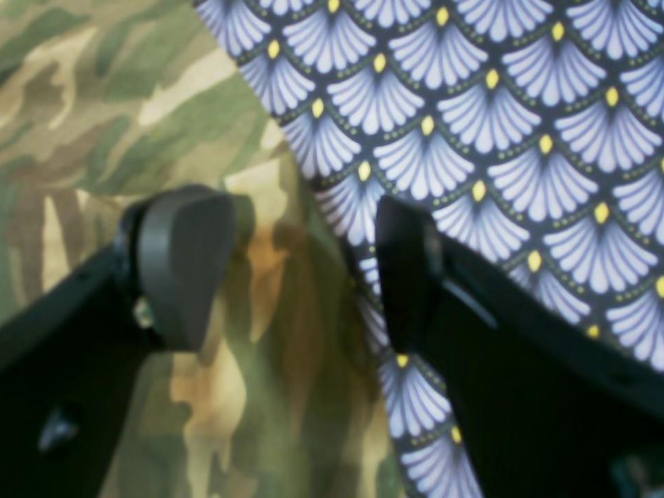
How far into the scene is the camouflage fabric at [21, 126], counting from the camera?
0.128 m
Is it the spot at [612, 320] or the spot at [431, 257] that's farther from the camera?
the spot at [612, 320]
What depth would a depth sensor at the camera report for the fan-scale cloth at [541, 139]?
0.146 m
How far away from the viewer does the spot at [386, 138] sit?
0.145 m
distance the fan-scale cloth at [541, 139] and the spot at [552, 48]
0.035 m
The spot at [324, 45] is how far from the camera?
0.147 m
